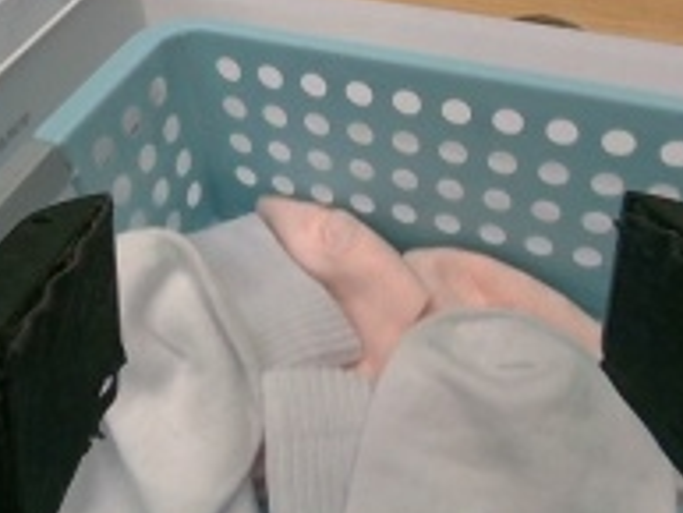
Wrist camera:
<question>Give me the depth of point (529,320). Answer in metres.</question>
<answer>Estimated at 0.228 m.</answer>
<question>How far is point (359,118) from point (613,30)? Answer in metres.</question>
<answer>They're about 0.215 m apart.</answer>
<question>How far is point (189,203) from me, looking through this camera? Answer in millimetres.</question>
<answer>That's 271 mm.</answer>
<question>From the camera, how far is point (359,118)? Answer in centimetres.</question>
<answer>23.7 cm.</answer>
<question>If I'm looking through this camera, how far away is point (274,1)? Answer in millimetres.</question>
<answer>It's roughly 394 mm from the lens.</answer>
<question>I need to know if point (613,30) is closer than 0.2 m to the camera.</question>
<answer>no</answer>
